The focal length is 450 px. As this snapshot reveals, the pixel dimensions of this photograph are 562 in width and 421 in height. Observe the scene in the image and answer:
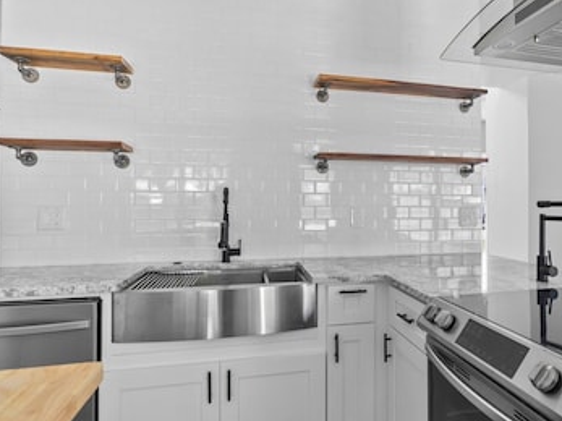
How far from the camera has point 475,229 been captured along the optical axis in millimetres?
2780

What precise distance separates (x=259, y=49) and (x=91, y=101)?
0.96 meters

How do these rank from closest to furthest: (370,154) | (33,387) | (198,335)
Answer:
(33,387), (198,335), (370,154)

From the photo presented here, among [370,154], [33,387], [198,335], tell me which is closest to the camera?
[33,387]

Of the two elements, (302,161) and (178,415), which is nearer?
(178,415)

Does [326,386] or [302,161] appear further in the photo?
[302,161]

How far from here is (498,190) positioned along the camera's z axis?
4469 millimetres

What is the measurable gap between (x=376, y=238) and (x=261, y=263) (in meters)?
0.73

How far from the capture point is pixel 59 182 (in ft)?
8.50

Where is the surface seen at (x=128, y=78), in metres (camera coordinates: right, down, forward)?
(-0.80, -0.72, 2.60)

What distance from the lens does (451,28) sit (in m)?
2.80

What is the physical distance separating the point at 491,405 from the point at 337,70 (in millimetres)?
2167

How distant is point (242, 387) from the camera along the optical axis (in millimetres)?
1965

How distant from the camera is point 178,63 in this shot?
8.67ft

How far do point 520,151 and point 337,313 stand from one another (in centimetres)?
320

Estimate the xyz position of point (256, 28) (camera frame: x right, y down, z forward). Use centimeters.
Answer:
(-12, -108, 268)

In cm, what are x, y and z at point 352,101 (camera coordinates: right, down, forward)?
(46, -68, 273)

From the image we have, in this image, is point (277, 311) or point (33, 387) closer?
point (33, 387)

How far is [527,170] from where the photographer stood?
4022mm

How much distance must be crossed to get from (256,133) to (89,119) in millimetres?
874

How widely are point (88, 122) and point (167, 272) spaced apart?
0.92 metres

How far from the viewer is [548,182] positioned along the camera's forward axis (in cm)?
376

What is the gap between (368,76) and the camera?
9.02 ft
